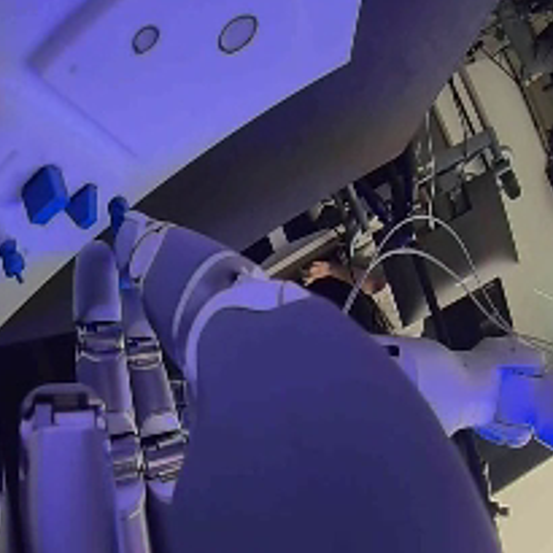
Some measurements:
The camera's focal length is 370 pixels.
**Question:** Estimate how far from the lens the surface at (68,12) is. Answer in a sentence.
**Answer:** The distance from the camera to the surface at (68,12) comes out to 0.114 metres.

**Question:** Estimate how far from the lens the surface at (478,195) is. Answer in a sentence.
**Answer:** The distance from the camera to the surface at (478,195) comes out to 1.429 metres.

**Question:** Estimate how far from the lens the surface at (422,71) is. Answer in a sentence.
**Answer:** The distance from the camera to the surface at (422,71) comes out to 0.372 metres.

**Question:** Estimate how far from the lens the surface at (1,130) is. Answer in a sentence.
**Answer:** The distance from the camera to the surface at (1,130) comes out to 0.131 metres.

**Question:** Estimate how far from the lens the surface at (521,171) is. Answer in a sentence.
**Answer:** The distance from the camera to the surface at (521,171) comes out to 2.556 metres.

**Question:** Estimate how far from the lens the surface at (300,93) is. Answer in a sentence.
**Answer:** The distance from the camera to the surface at (300,93) comes out to 0.285 metres.

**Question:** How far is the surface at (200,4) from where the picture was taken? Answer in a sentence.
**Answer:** The surface at (200,4) lies at roughly 0.145 metres from the camera.

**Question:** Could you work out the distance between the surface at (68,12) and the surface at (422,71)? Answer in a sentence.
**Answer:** The real-world distance between the surface at (68,12) and the surface at (422,71) is approximately 0.360 metres.

